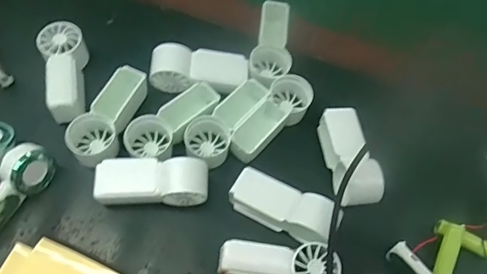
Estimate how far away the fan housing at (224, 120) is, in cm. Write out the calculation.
Opposite edges: (248, 79), (197, 158)
Actual size ≈ 8.7 cm
Size in pixels = √((248 - 197)² + (158 - 79)²) = 94 px
Focal length ≈ 430 px
Distance = focal length · actual size / size in pixels = 430 · 8.7 / 94 = 39.8 cm
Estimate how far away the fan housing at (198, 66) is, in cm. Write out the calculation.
Opposite edges: (150, 64), (247, 78)
Actual size ≈ 9.6 cm
Size in pixels = √((247 - 150)² + (78 - 64)²) = 98 px
Distance = focal length · actual size / size in pixels = 430 · 9.6 / 98 = 42.1 cm
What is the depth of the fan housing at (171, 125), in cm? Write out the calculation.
Opposite edges: (203, 82), (134, 157)
Actual size ≈ 9.4 cm
Size in pixels = √((203 - 134)² + (157 - 82)²) = 102 px
Distance = focal length · actual size / size in pixels = 430 · 9.4 / 102 = 39.6 cm
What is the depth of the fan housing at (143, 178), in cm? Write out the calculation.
Opposite edges: (94, 180), (208, 180)
Actual size ≈ 9.8 cm
Size in pixels = 208 - 94 = 114 px
Distance = focal length · actual size / size in pixels = 430 · 9.8 / 114 = 37.0 cm
